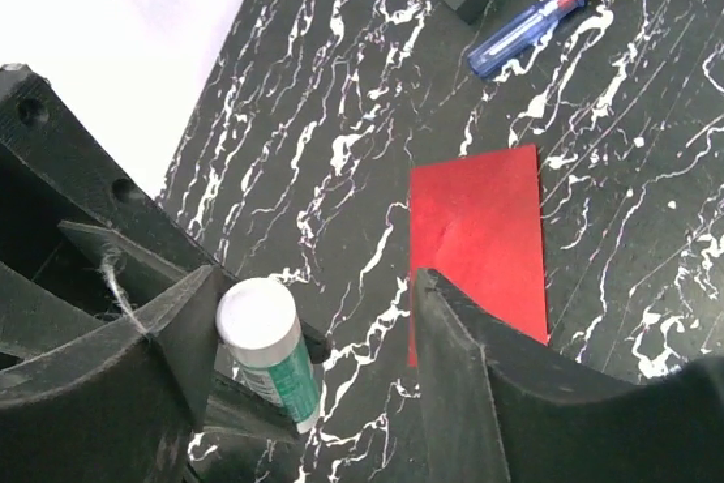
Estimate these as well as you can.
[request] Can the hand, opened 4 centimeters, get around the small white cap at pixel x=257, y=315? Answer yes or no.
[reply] Yes
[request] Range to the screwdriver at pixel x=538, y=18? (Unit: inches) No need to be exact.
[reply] 17 inches
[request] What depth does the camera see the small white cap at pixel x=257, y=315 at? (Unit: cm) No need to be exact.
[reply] 14 centimeters
